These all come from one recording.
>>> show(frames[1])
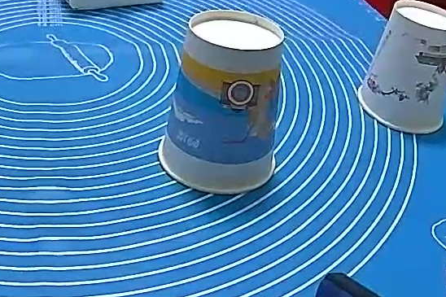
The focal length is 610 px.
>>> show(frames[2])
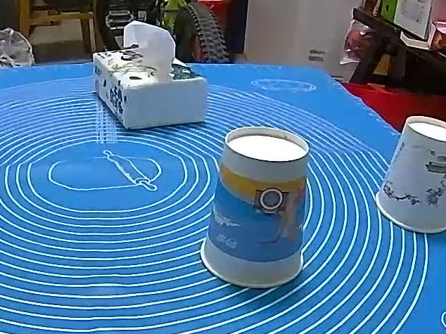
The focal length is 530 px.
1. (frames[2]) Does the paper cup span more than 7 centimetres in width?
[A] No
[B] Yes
A
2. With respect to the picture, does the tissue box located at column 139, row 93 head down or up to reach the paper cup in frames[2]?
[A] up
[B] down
B
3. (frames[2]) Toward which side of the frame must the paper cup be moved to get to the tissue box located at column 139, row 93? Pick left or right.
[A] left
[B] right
A
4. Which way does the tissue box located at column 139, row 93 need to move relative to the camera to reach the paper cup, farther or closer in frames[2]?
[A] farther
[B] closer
B
